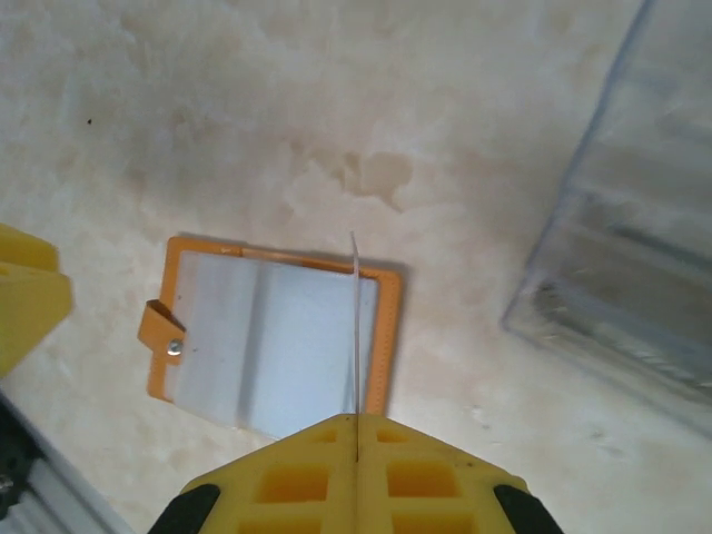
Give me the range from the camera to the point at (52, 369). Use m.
The camera is 0.328 m from the point at (52, 369).
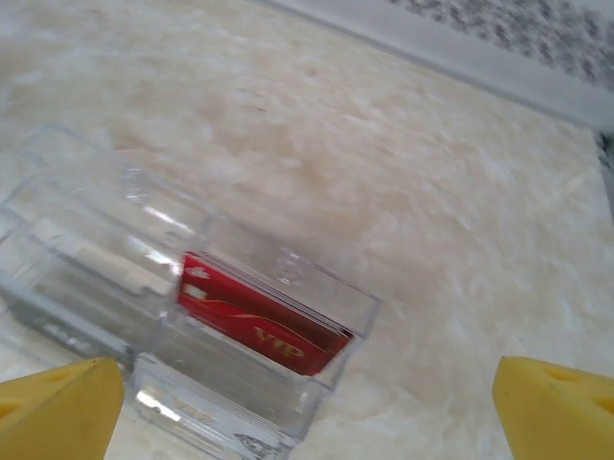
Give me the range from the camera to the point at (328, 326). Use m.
The camera is 0.181 m from the point at (328, 326).
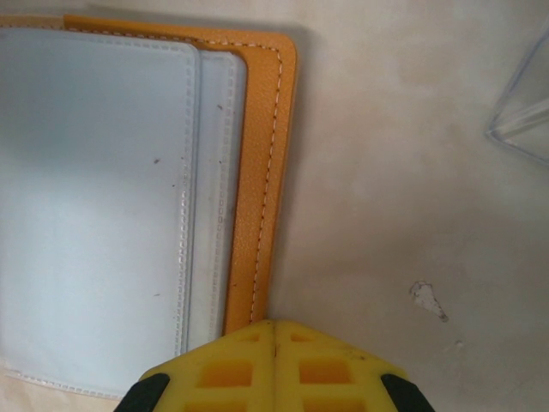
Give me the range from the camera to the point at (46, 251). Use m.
The camera is 0.086 m from the point at (46, 251).
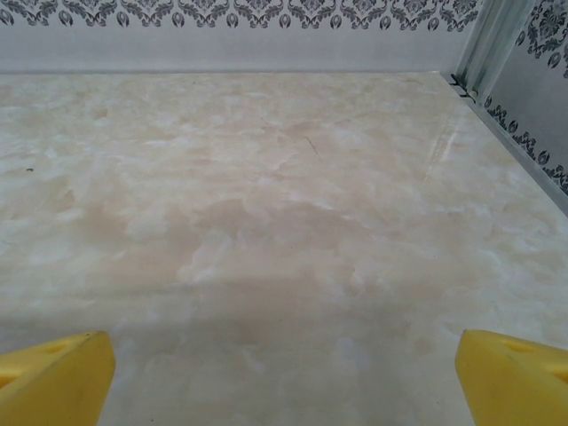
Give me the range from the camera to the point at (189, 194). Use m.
The camera is 0.255 m from the point at (189, 194).
